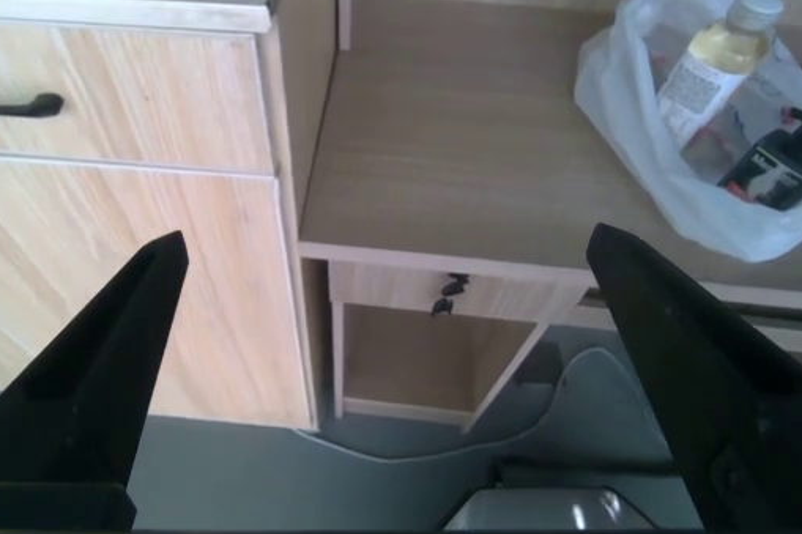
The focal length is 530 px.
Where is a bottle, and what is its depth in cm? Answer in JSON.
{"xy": [731, 46], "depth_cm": 47.1}
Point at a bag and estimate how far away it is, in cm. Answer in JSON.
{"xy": [749, 232], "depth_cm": 43.9}
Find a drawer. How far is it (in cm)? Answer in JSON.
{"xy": [156, 87], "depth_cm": 35.5}
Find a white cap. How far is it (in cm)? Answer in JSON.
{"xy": [755, 11], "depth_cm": 44.7}
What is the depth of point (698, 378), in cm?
9.0
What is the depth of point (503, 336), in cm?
82.5
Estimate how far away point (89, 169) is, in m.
0.431
